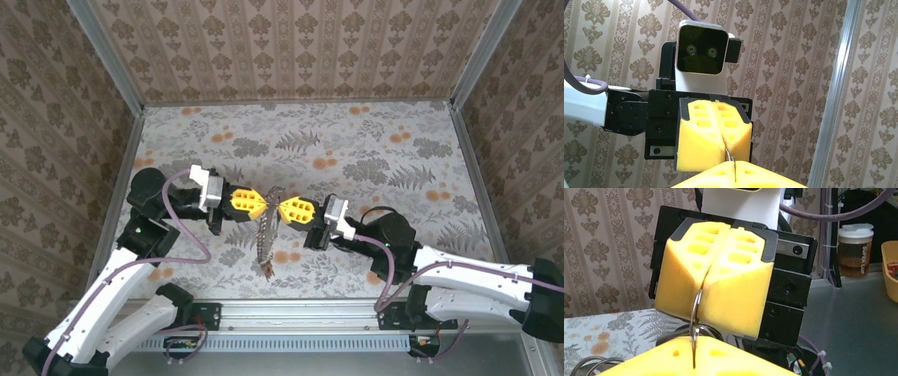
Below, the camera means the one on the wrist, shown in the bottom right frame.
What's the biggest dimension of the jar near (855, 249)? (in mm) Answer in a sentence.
The longest measurement of the jar near (855, 249) is around 141 millimetres.
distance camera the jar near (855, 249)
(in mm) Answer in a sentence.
Measured from the camera, the jar near (855, 249) is 788 millimetres away.
